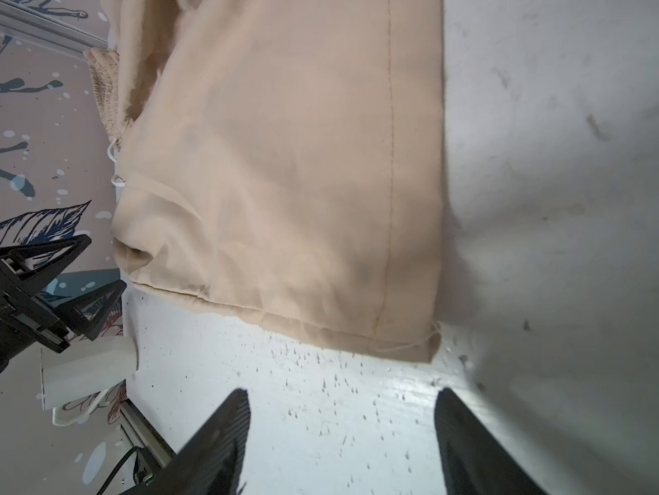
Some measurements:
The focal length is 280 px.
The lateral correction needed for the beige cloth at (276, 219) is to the left.
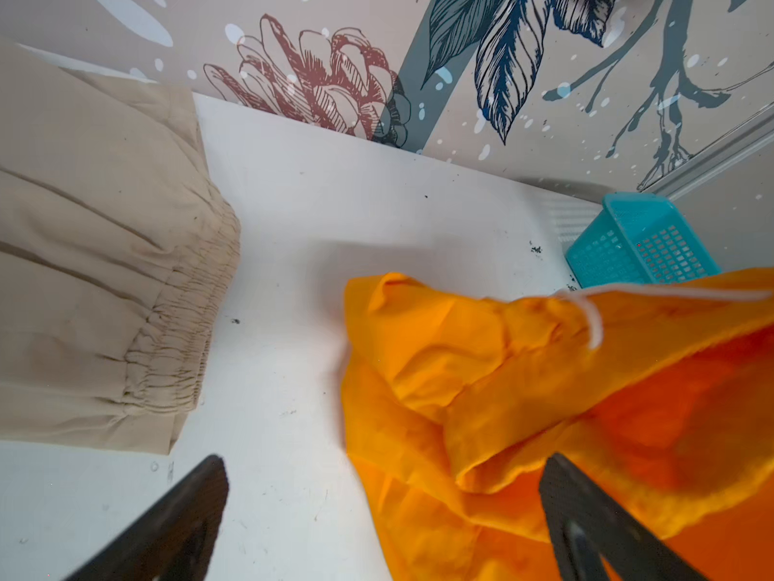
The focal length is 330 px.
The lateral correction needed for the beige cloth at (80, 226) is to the left.
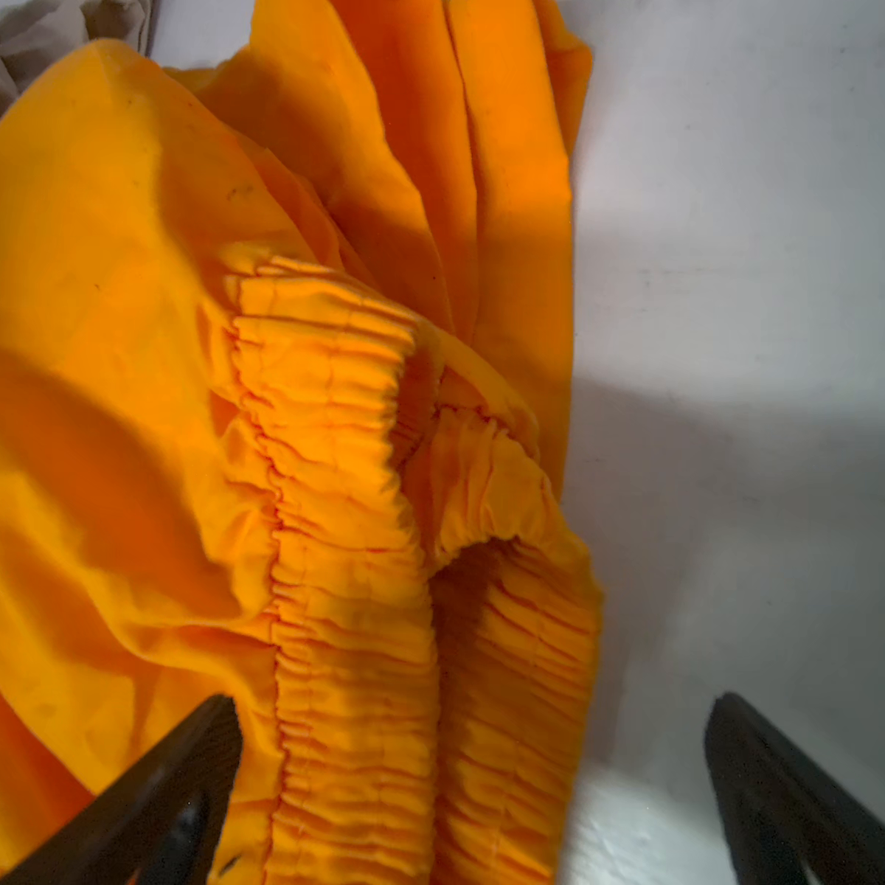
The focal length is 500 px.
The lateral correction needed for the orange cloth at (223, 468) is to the left.
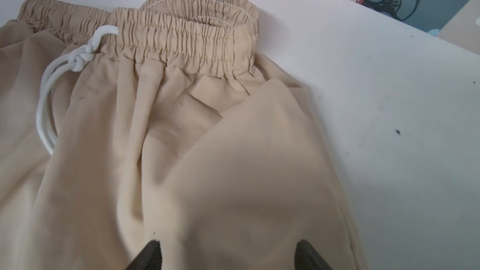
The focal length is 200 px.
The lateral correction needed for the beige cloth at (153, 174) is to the left.
